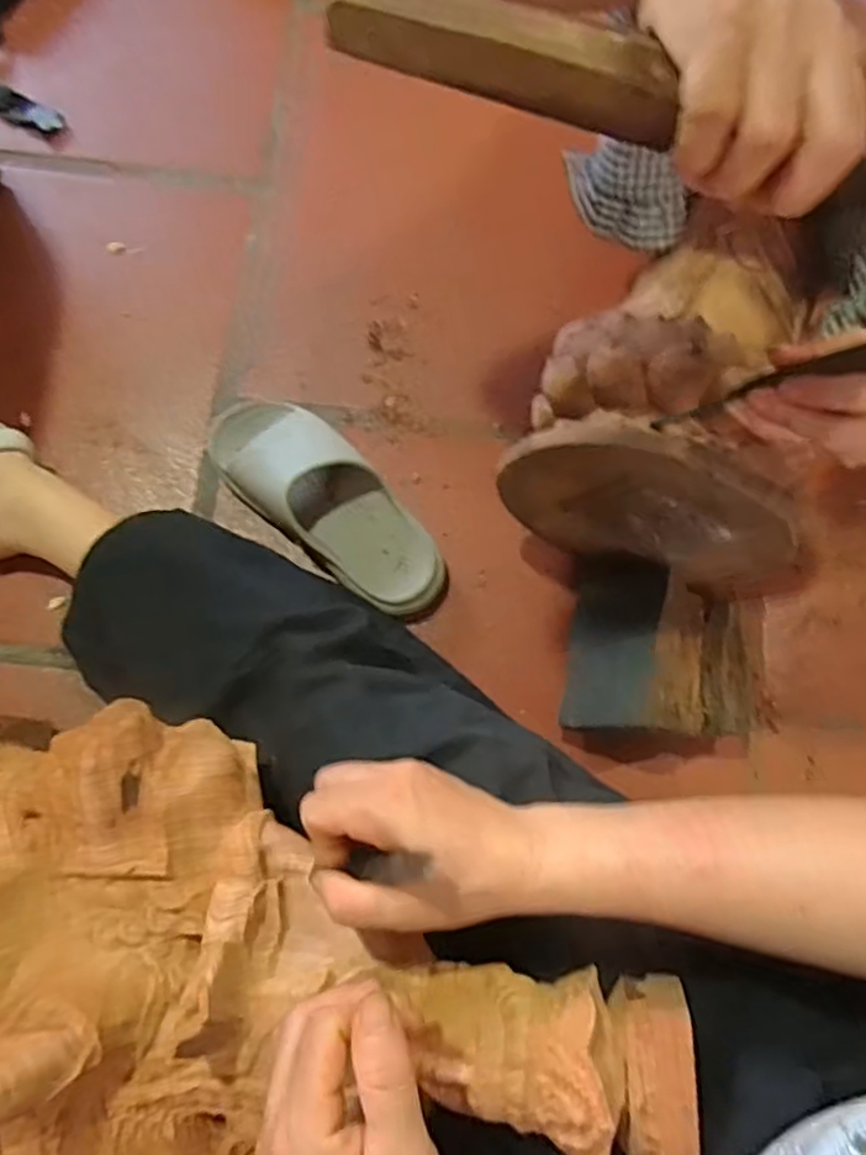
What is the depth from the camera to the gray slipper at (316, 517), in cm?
66.7
